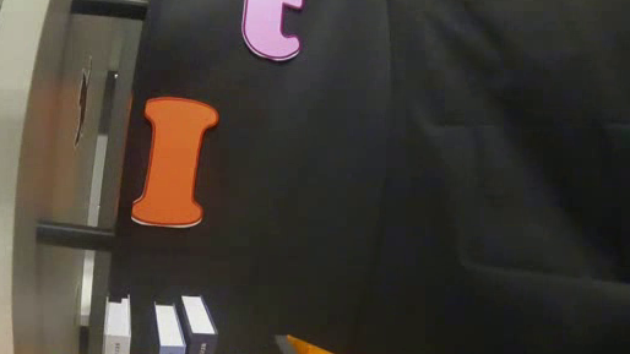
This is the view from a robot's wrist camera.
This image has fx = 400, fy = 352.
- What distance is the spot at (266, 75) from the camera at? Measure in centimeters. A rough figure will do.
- ~81 centimeters
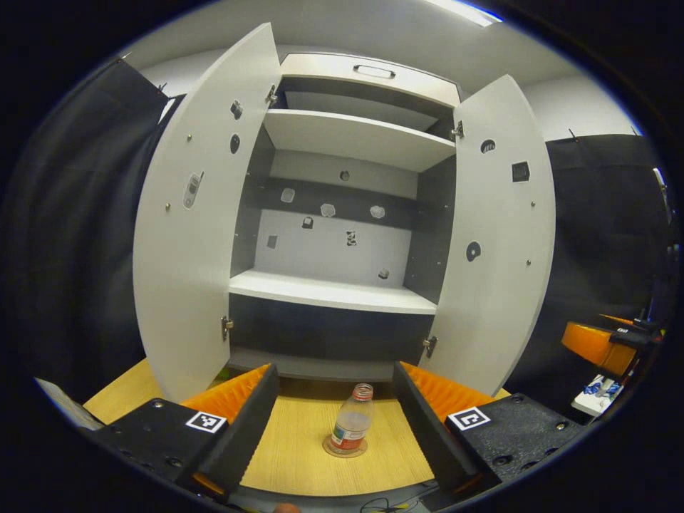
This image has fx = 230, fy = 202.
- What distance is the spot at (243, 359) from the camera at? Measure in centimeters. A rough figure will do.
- ~43 centimeters
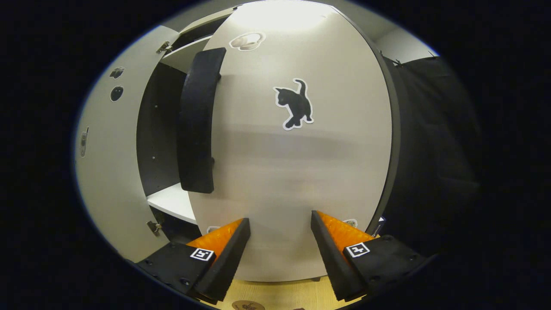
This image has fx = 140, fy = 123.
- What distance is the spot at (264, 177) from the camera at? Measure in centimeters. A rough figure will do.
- ~15 centimeters
